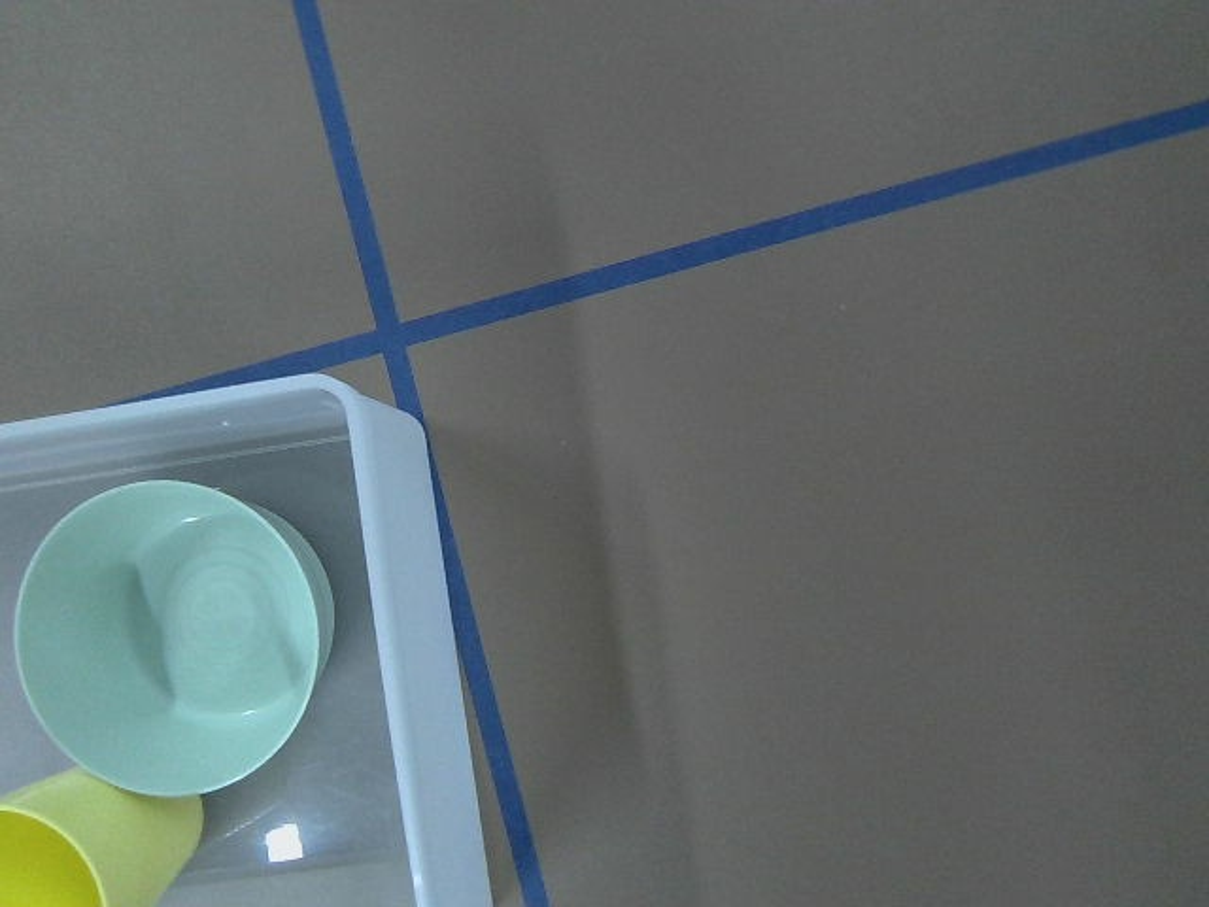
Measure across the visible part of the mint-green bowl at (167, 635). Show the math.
Physical size: about 11.5 cm
Opposite edges: (105, 780), (229, 496)
Size in pixels = sqrt((229 - 105)^2 + (780 - 496)^2) = 310 px
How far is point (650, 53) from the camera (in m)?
0.35
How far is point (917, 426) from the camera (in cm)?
35.3
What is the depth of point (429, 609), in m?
0.33
